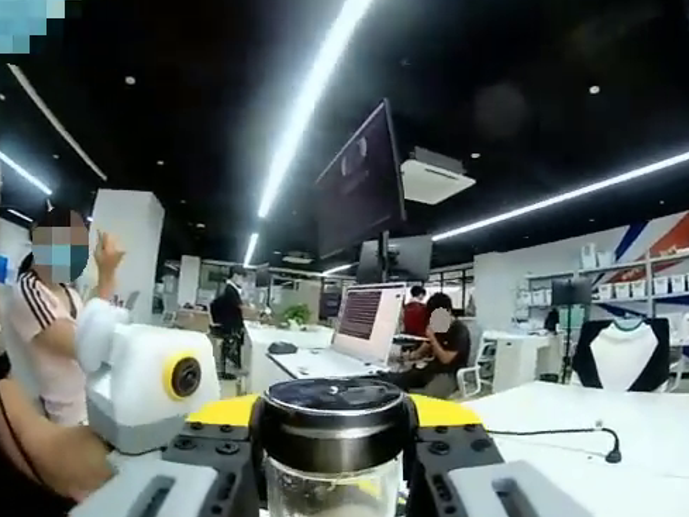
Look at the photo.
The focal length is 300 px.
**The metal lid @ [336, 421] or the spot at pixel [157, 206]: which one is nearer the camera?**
the metal lid @ [336, 421]

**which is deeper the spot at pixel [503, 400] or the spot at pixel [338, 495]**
the spot at pixel [503, 400]

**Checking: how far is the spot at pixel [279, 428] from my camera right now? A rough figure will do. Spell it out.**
eight centimetres

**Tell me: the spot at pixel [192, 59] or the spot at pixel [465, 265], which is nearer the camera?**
the spot at pixel [192, 59]

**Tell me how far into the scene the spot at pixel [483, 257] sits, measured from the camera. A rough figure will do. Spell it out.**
five hundred sixty-four centimetres

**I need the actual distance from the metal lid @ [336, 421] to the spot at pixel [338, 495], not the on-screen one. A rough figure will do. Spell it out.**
three centimetres

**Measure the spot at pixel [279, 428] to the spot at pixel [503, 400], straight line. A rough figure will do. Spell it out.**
ninety-four centimetres

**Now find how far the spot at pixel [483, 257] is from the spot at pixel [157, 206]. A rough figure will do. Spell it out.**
six hundred thirty-six centimetres

